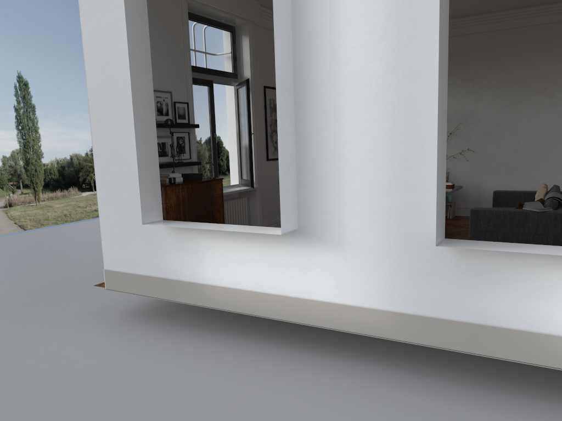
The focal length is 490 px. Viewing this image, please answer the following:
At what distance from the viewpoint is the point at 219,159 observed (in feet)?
42.8

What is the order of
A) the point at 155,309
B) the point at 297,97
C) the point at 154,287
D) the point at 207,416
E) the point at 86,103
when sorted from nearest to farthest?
the point at 207,416
the point at 297,97
the point at 154,287
the point at 155,309
the point at 86,103

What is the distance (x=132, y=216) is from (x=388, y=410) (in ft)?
11.0

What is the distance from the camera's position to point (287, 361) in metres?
4.61

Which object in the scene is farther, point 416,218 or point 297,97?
point 297,97

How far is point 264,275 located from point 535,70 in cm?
752

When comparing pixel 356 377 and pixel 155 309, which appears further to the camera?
pixel 155 309

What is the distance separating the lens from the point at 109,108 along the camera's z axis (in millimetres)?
5337

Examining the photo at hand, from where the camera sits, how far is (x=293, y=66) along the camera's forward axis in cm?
415

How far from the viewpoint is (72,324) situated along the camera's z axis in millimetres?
5805

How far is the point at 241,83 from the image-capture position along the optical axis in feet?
26.2

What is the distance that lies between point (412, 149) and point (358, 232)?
816 mm

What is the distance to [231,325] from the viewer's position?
5571mm

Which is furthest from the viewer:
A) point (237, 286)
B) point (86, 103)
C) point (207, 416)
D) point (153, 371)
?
point (86, 103)

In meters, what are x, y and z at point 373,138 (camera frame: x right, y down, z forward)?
(0.74, -0.66, 3.89)

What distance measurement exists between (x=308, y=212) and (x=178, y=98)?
3393 mm

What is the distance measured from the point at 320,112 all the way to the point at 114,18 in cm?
260

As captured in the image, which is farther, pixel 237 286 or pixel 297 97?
pixel 237 286

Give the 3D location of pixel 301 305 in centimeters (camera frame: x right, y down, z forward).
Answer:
(19, 78, 448)

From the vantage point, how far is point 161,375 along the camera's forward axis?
14.5 ft

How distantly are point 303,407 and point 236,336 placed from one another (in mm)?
1609

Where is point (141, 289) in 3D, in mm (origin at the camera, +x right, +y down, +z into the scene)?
(-1579, 773, 5524)

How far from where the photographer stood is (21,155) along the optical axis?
831 centimetres
